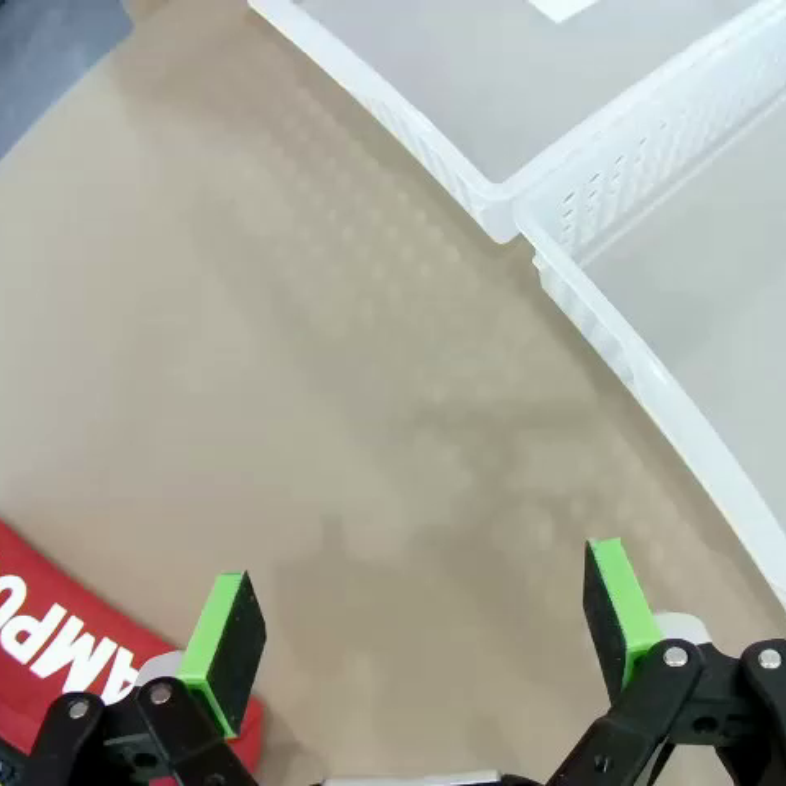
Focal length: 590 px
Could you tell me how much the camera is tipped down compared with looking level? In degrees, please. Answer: 78°
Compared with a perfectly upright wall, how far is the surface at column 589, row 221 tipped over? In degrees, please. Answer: 9°
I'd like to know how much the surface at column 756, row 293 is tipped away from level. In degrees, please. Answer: 1°
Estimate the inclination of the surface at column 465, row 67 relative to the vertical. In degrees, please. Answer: 89°
